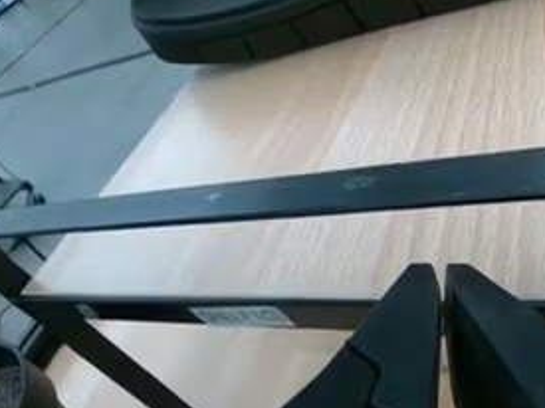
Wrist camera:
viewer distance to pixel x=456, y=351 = 0.09 m
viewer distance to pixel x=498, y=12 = 0.21 m
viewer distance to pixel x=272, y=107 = 0.25 m
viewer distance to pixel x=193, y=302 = 0.18 m
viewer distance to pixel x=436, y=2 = 0.23 m
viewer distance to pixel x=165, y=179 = 0.25 m
